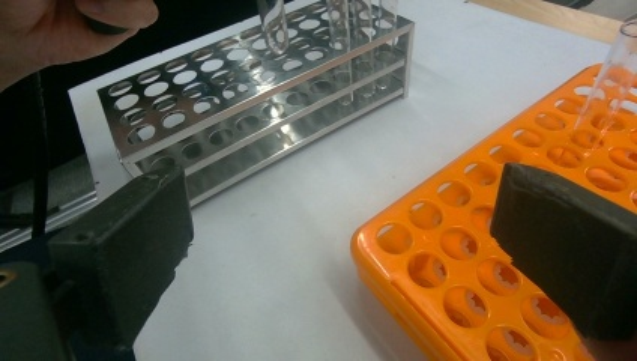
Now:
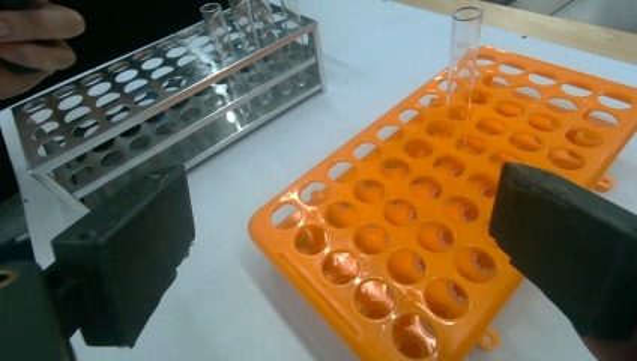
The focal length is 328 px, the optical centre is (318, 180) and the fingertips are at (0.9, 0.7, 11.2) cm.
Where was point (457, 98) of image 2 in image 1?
[585, 122]
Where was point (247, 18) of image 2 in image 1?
[338, 13]
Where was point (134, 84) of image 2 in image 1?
[221, 75]
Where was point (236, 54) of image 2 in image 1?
[328, 52]
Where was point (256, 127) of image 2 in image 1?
[333, 129]
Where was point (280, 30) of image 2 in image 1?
[373, 29]
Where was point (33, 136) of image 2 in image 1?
[121, 122]
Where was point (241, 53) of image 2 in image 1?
[332, 50]
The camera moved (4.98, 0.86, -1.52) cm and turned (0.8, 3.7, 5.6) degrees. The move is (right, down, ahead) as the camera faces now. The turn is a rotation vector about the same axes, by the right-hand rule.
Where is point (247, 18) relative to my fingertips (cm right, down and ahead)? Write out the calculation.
In image 1: (338, 13)
Lens distortion: small
Without the rotation = (338, 13) rotated by (-0.8, -3.7, -5.6) degrees = (301, 19)
Parallax in x = 301 − 247 = 54 px
Pixels from centre = 301 − 318 = -17 px
Depth = (focal length × move right − pixels from centre × move ahead) / parallax = (328 × 4.98 − (-17) × (-1.52)) / 54 = (1633.44 − 25.84) / 54 = 1607.6 / 54 = 29.8 cm
Right of the camera = (x − centre x) × depth / focal length = (247 − 318) × 29.8 / 328 = -6.5 cm
Down from the camera = (y − centre y) × depth / focal length = (18 − 180) × 29.8 / 328 = -14.7 cm
From the fingertips = (right, down, depth) − fingertips = (-6.5, -14.7, 29.8) − (0.9, 0.7, 11.2) = (-7.4, -15.4, 18.6) cm
Would the fingertips close on that exact spot? no
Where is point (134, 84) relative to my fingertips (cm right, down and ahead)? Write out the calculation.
In image 1: (221, 75)
Lens distortion: small
Without the rotation = (221, 75) rotated by (-0.8, -3.7, -5.6) degrees = (188, 89)
Parallax in x = 188 − 134 = 54 px
Pixels from centre = 188 − 318 = -130 px
Depth = (focal length × move right − pixels from centre × move ahead) / parallax = (328 × 4.98 − (-130) × (-1.52)) / 54 = (1633.44 − 197.6) / 54 = 1435.84 / 54 = 26.6 cm
Right of the camera = (x − centre x) × depth / focal length = (134 − 318) × 26.6 / 328 = -14.9 cm
Down from the camera = (y − centre y) × depth / focal length = (84 − 180) × 26.6 / 328 = -7.8 cm
From the fingertips = (right, down, depth) − fingertips = (-14.9, -7.8, 26.6) − (0.9, 0.7, 11.2) = (-15.8, -8.5, 15.4) cm
Would the fingertips close on that exact spot? no
